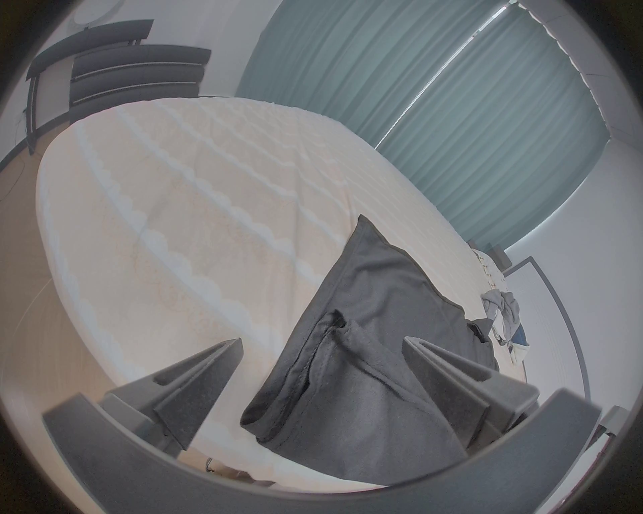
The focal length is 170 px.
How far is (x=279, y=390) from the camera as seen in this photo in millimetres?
96

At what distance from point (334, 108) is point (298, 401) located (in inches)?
73.80

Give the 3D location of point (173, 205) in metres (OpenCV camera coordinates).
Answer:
(-0.133, -0.047, 0.124)

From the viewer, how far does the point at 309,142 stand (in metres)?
0.392

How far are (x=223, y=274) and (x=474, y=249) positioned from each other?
6.268ft

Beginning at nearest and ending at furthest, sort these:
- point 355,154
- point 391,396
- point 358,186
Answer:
point 391,396 < point 358,186 < point 355,154

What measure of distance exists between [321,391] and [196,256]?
139mm

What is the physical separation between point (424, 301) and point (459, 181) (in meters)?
1.622

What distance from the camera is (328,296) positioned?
163 mm

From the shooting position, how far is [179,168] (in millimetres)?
146

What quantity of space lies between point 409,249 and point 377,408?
0.293 meters

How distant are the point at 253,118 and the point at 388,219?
0.383 m

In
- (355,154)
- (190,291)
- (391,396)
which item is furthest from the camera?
(355,154)

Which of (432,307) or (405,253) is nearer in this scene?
(432,307)

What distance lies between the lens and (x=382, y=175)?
602 mm

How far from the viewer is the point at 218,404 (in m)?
0.077

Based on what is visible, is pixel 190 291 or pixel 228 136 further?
pixel 228 136

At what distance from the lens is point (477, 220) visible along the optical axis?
4.372 feet

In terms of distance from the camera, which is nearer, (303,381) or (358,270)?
(303,381)

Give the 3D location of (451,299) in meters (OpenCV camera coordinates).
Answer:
(0.292, 0.095, 0.329)

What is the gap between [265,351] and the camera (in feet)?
0.360

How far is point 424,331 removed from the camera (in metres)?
0.209

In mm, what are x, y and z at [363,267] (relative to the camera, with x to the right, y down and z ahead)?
(52, 13, 210)
